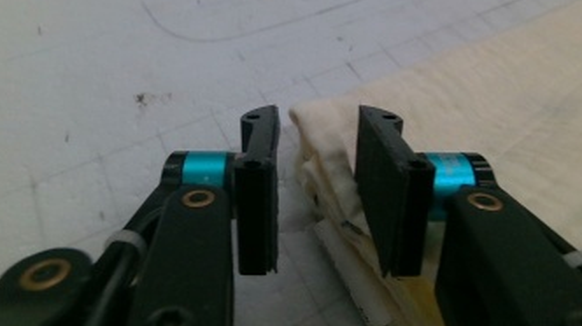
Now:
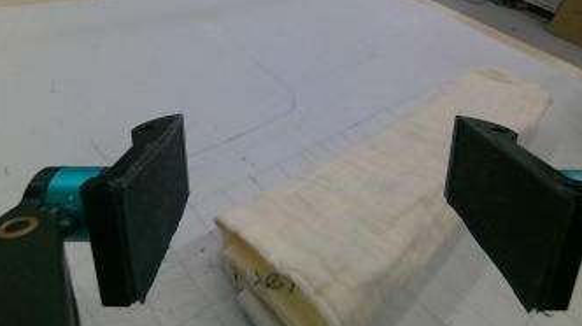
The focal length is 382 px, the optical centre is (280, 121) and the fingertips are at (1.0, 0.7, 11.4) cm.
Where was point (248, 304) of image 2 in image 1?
[329, 239]
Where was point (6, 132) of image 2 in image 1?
out of view
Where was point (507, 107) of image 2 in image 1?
out of view
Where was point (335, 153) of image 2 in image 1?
[472, 41]
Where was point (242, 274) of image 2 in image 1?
[327, 204]
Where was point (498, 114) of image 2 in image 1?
out of view
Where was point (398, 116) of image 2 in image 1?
out of view
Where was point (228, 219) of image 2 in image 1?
[309, 119]
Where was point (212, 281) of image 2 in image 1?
[285, 199]
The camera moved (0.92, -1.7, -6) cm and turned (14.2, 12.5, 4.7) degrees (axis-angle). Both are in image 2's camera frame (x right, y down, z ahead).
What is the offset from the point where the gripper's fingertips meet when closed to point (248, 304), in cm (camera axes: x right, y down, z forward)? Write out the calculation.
In image 1: (329, 239)
Lens distortion: small
Without the rotation = (329, 239) rotated by (-14.2, -12.5, -4.7) degrees = (261, 351)
Parallax in y = 351 − 304 = 47 px
Pixels from centre = 351 − 121 = 230 px
Depth = (focal length × move down − pixels from centre × move ahead) ÷ parallax = (382 × (-1.7) − 230 × (-6)) ÷ 47 = (-649.4 − (-1380)) ÷ 47 = 730.6 ÷ 47 = 15.5 cm
Right of the camera = (x − centre x) × depth ÷ focal length = (248 − 280) × 15.5 ÷ 382 = -1.3 cm
Down from the camera = (y − centre y) × depth ÷ focal length = (304 − 121) × 15.5 ÷ 382 = 7.4 cm
From the fingertips = (right, down, depth) − fingertips = (-1.3, 7.4, 15.5) − (1.0, 0.7, 11.4) = (-2.3, 6.7, 4.1) cm
Between the fingers? no
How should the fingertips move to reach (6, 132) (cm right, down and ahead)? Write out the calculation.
In image 1: out of view, so can't triangulate
Depth by eye ≈ 21.1 cm
Right of the camera ≈ -15.4 cm
Down from the camera ≈ 0.6 cm
From the fingertips = (right, down, depth) − fingertips = (-15.4, 0.6, 21.1) − (1.0, 0.7, 11.4) = (-16.4, -0.1, 9.7) cm
Between the fingers? no
